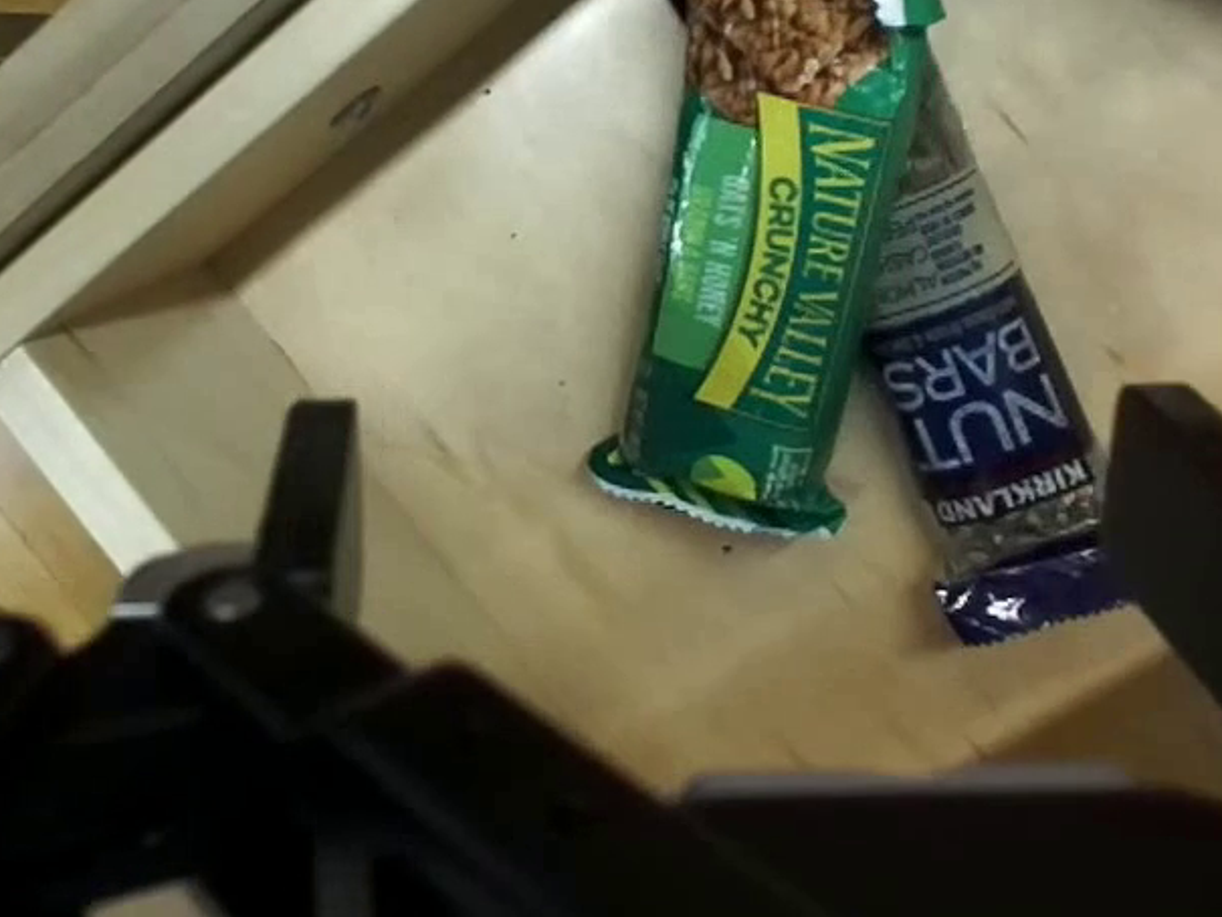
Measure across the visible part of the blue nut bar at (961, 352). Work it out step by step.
Actual span ≈ 3.6 cm
Endpoints: (873, 380), (1046, 327)
Span in the image = sqrt((1046 - 873)^2 + (380 - 327)^2) = 181 px
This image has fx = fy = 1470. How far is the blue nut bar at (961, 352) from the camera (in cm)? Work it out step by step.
Depth = focal length * actual span / span in the image = 1470 * 3.6 / 181 = 29.2 cm
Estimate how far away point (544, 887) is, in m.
0.078
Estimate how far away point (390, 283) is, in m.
0.341
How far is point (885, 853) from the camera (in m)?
0.089
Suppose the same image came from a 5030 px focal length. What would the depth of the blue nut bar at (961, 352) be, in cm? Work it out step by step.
Depth = focal length * actual span / span in the image = 5030 * 3.6 / 181 = 100.0 cm
